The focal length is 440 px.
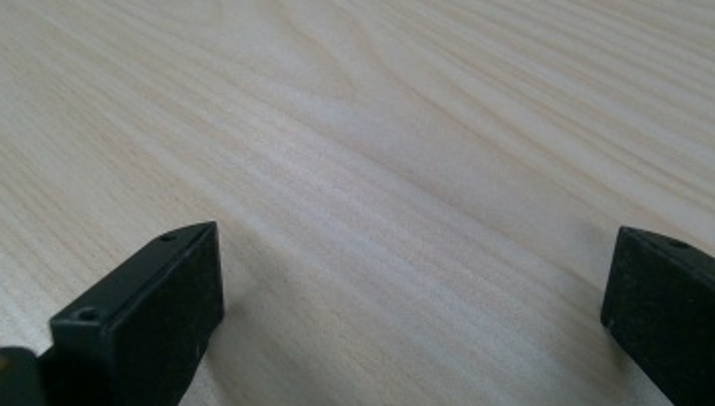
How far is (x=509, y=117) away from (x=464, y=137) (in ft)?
0.05

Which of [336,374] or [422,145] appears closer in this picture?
[336,374]

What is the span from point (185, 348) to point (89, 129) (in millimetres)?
86

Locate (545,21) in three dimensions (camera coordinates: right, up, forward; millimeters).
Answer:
(63, 61, 145)

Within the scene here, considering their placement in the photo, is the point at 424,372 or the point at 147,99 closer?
the point at 424,372

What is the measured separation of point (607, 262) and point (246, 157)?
97 millimetres

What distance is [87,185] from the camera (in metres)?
0.12

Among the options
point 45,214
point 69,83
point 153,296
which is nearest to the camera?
point 153,296

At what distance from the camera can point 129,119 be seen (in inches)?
5.05

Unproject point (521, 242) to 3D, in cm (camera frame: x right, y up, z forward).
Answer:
(4.1, -1.0, 10.7)

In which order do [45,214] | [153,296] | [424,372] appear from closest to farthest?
[153,296] < [424,372] < [45,214]

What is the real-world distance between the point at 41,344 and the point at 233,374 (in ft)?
0.14

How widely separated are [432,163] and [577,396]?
2.54 inches

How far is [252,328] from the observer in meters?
0.10

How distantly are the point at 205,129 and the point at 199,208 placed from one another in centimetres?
2.6

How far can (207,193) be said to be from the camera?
11.6 cm

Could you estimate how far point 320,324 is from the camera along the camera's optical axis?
0.322 feet

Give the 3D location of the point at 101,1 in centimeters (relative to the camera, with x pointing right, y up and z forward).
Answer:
(-8.9, 7.0, 15.5)

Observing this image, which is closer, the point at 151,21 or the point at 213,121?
the point at 213,121

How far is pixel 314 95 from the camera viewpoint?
13.1 centimetres

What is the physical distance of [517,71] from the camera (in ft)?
0.44

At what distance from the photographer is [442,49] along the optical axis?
0.14 meters

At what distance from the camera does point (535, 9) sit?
148mm
